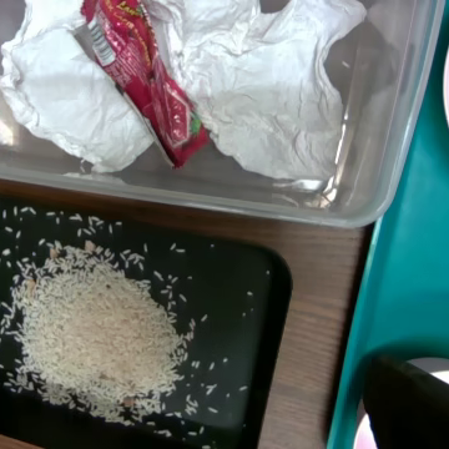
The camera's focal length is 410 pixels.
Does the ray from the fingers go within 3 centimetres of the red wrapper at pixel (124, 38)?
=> No.
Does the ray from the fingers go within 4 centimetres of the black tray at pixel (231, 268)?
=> No.
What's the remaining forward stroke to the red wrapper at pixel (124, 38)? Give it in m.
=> 0.226 metres.
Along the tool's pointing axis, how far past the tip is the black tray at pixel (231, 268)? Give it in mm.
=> 187 millimetres.
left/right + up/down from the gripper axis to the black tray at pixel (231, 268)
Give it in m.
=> Right by 0.043 metres, down by 0.090 metres.
